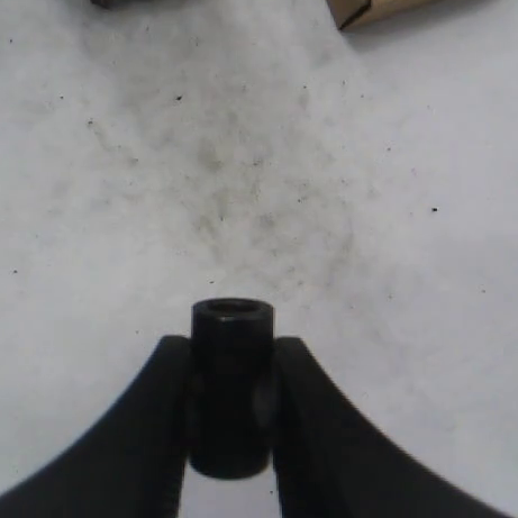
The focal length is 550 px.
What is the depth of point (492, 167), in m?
0.379
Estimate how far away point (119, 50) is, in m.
0.329
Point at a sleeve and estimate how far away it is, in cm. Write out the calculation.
Position in the image: (232, 423)
Edge pixels: (232, 298), (232, 479)
Size in pixels = 479 − 298 = 181 px
Physical size ≈ 3.6 cm
Depth = focal length × physical size ÷ size in pixels = 550 × 3.6 ÷ 181 = 10.9 cm
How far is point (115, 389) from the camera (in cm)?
30.7
